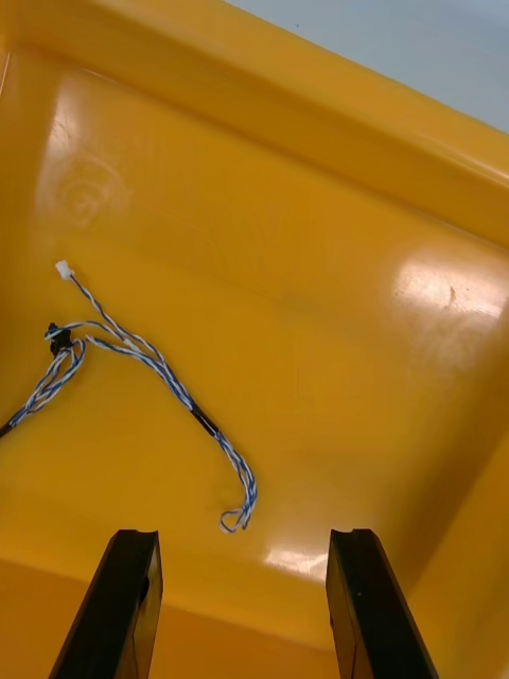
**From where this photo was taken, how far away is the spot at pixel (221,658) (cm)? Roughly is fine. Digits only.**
24

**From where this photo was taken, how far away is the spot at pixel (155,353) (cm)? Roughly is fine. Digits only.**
22

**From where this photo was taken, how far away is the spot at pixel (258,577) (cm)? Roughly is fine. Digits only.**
25

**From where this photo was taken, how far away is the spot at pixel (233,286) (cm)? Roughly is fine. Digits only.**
21

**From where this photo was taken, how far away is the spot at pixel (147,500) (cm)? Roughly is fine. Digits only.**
24

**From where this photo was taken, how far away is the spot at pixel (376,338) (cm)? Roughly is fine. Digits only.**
22

